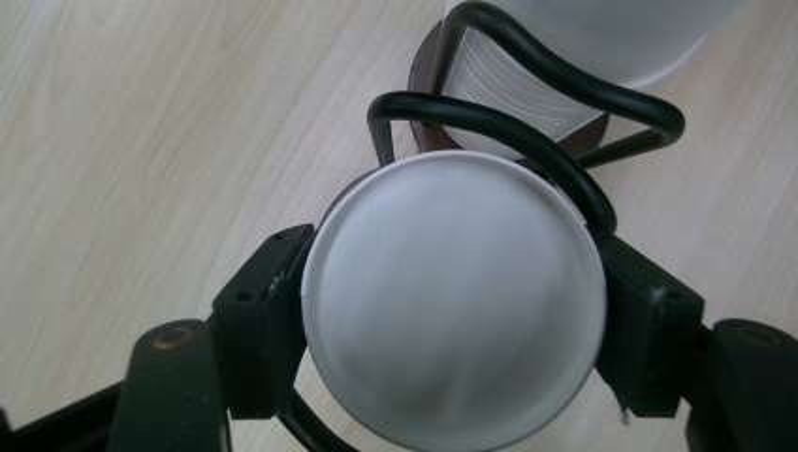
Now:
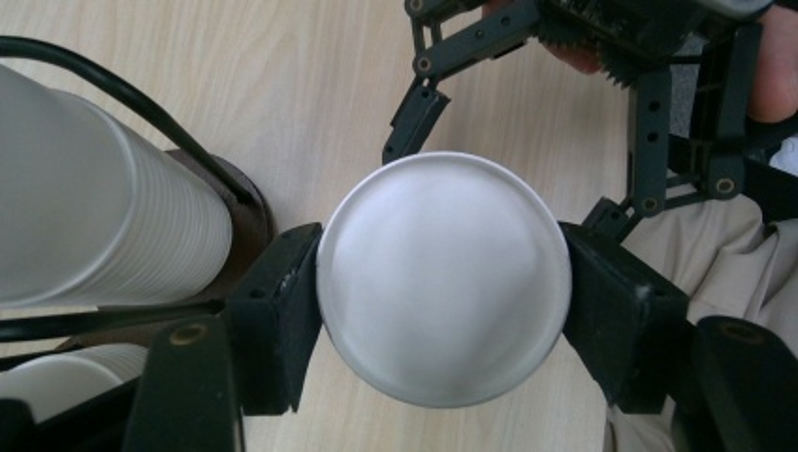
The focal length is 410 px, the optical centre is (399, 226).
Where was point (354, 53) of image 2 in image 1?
out of view
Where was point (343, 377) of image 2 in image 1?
hidden
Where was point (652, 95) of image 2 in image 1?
moved
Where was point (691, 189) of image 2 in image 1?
moved
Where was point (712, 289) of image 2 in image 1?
out of view
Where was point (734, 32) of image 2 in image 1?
out of view
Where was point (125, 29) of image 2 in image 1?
out of view
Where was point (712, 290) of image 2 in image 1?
out of view
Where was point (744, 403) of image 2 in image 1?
on the gripper
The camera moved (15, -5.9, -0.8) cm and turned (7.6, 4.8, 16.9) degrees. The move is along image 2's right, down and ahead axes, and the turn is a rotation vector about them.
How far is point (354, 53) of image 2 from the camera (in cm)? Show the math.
Match in image 1: out of view, so can't triangulate
Depth ~ 27.4 cm
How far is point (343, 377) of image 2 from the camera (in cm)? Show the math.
Match in image 1: hidden, so can't triangulate
Depth ~ 23.7 cm
